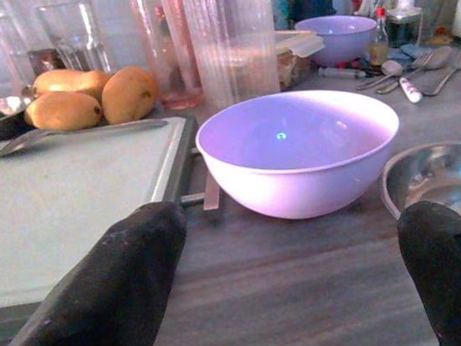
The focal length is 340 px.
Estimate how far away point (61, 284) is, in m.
0.061
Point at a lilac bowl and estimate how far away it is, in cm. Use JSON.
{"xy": [296, 150], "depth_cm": 28.8}
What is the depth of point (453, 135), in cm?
32.9
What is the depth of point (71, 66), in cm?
52.8
